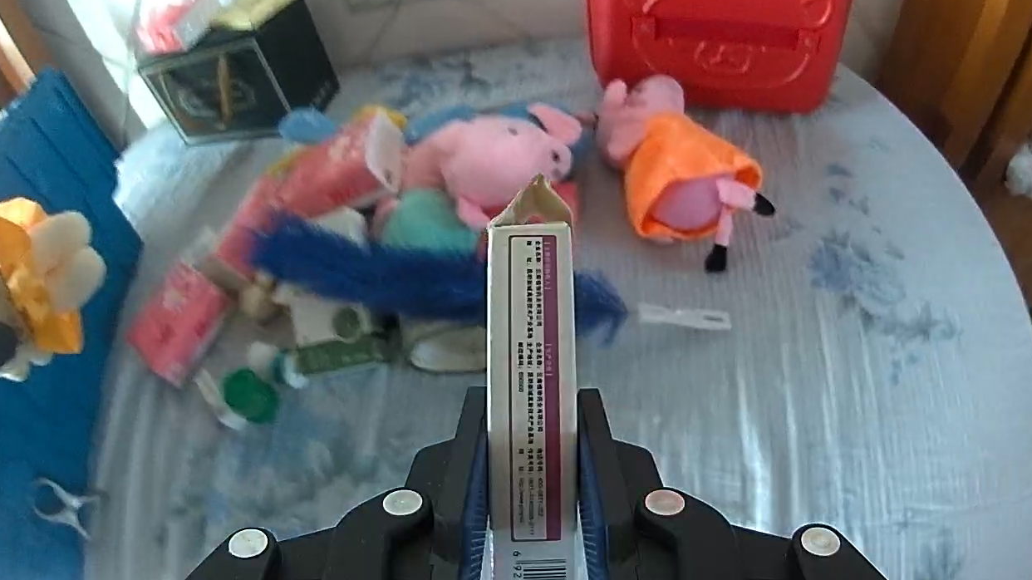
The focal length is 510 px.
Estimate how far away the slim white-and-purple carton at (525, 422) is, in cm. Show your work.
Real size ~ 1.9 cm
Opposite edges: (487, 422), (576, 422)
Apparent size = 576 - 487 = 89 px
Depth = focal length * real size / apparent size = 510 * 1.9 / 89 = 10.9 cm
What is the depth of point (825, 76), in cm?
49.7
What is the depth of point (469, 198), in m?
0.43
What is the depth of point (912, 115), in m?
0.67
